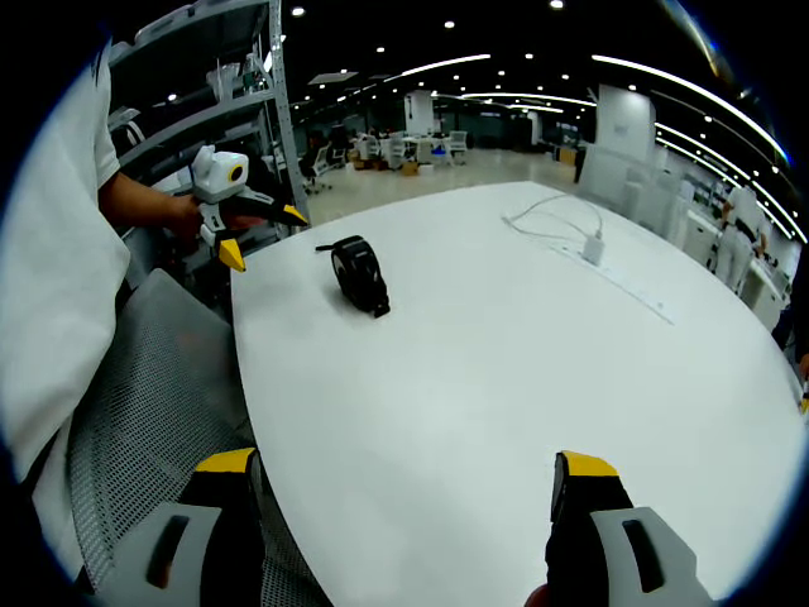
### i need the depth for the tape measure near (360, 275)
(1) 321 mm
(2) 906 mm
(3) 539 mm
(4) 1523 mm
1

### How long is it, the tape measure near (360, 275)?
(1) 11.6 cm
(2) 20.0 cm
1

